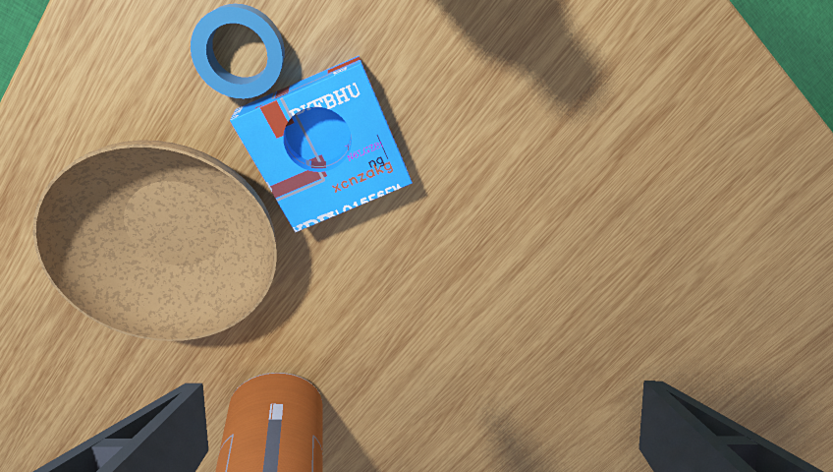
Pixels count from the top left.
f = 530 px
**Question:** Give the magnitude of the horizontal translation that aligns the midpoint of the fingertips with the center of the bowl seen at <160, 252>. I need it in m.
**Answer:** 0.138 m

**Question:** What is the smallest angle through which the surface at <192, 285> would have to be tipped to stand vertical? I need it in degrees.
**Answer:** 62°

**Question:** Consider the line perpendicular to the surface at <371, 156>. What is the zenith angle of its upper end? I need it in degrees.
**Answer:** 0°

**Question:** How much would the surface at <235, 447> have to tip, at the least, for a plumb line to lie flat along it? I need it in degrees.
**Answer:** 0°

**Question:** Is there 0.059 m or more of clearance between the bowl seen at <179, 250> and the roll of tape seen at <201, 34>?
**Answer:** No

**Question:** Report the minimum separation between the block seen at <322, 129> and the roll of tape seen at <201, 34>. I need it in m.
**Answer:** 0.005 m

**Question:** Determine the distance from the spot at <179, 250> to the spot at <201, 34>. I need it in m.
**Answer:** 0.145 m

